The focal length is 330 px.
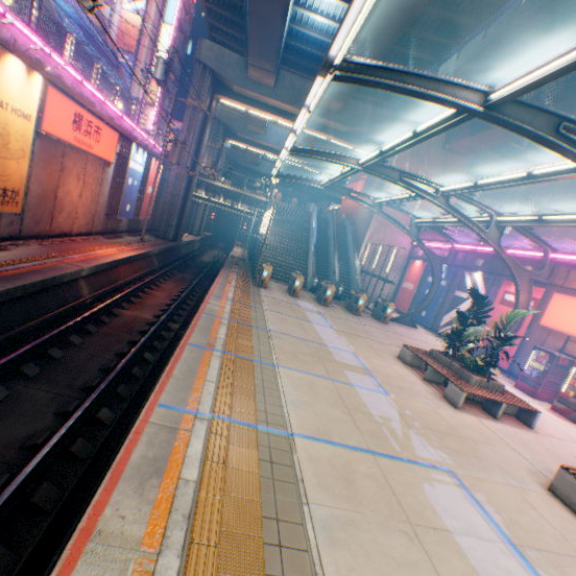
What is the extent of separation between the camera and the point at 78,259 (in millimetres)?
12927

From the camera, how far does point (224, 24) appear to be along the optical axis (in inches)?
917

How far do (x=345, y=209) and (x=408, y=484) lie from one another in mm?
34957

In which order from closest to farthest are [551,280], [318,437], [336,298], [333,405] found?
[318,437] → [333,405] → [551,280] → [336,298]

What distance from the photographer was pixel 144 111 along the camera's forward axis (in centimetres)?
4771

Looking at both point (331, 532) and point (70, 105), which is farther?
point (70, 105)

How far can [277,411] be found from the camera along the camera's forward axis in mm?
6434

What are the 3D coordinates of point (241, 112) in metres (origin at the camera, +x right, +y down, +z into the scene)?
(-5.42, -20.11, 39.04)

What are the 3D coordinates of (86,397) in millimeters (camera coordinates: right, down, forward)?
(-4341, 2351, 6862)

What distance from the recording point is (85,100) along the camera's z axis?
45.3 ft

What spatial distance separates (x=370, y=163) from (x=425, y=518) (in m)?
11.3

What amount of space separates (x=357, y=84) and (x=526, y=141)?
26.8 metres

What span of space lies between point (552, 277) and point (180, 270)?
21.3 m

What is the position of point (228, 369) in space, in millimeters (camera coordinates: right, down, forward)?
(-1384, 1890, 7513)

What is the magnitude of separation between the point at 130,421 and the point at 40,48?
1033 cm

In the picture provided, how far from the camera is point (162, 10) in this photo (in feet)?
148

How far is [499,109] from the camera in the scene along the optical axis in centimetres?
701

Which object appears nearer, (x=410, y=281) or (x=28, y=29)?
(x=28, y=29)

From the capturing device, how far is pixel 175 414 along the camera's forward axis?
17.4 ft

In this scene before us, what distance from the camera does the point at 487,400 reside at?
34.5 feet

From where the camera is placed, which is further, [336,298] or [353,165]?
[336,298]

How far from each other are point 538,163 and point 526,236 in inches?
594

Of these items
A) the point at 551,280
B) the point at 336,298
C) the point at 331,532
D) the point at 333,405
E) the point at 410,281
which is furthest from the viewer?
the point at 410,281
